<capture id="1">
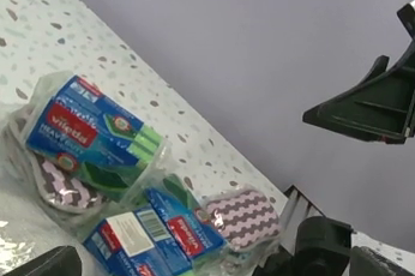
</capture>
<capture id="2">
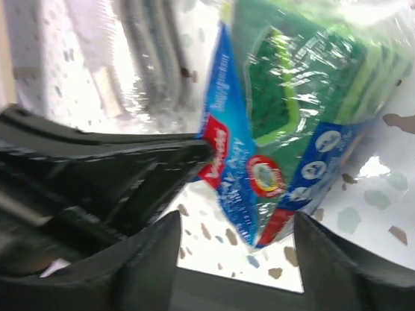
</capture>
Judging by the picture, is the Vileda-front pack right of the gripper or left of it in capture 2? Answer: right
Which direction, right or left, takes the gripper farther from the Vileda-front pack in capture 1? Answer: right
